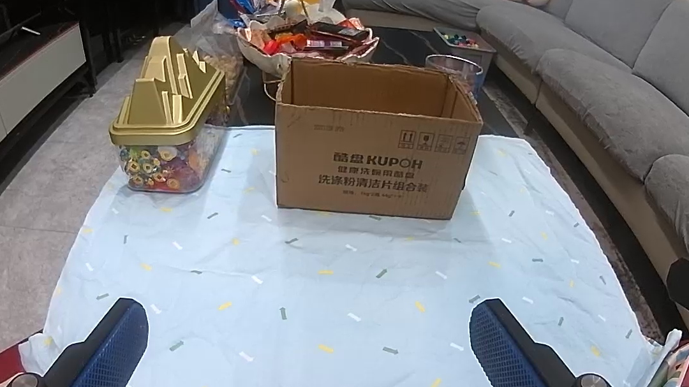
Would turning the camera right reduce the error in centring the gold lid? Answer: No.
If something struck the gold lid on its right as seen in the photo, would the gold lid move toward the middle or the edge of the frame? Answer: The edge.
